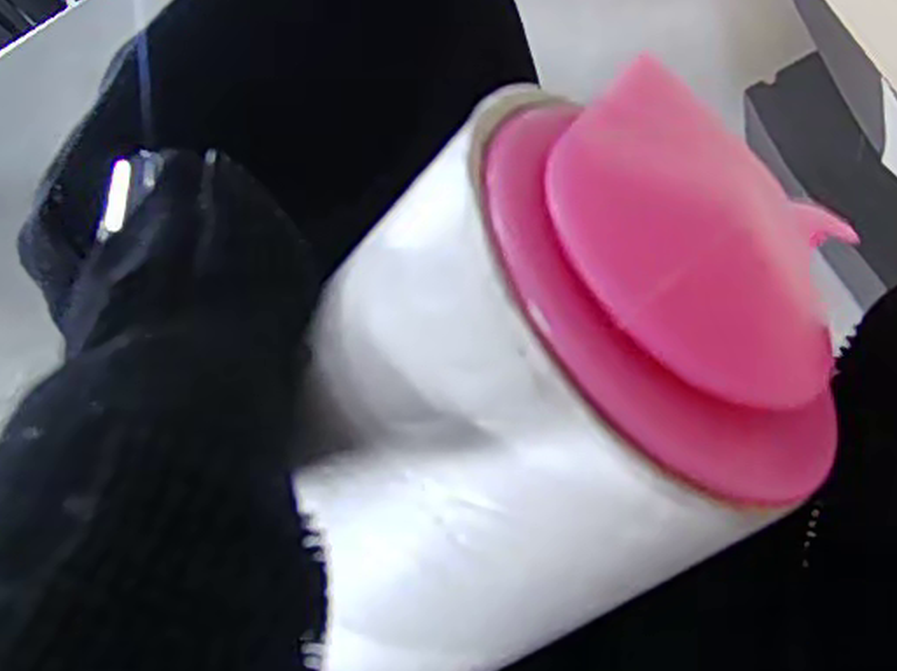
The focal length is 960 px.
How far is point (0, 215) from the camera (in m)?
0.995
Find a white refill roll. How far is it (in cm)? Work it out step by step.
Pixel: (495, 518)
Endpoints: (353, 255), (555, 639)
Apparent size = √((555 − 353)² + (639 − 255)²) = 434 px
Physical size ≈ 4.5 cm
Depth = focal length × physical size ÷ apparent size = 960 × 4.5 ÷ 434 = 10.0 cm
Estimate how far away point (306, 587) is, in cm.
7.5
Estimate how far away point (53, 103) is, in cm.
100.7
